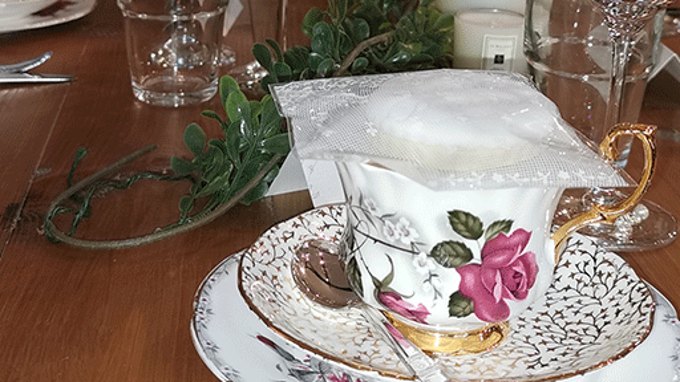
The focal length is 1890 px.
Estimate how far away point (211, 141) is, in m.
0.785
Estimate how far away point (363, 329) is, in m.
0.639
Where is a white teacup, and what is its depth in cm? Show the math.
Position in the image: (458, 251)
Endpoints: (349, 272), (647, 185)
Size in pixels = √((647 - 349)² + (272 - 185)²) = 310 px
Real size ≈ 10.3 cm
Depth = focal length · real size / size in pixels = 1890 · 10.3 / 310 = 62.8 cm
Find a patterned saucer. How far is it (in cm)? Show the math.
Position in the image: (534, 340)
Endpoints: (239, 288), (650, 328)
Size in pixels = √((650 - 239)² + (328 - 288)²) = 413 px
Real size ≈ 14.0 cm
Depth = focal length · real size / size in pixels = 1890 · 14.0 / 413 = 64.1 cm
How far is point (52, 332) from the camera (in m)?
0.669
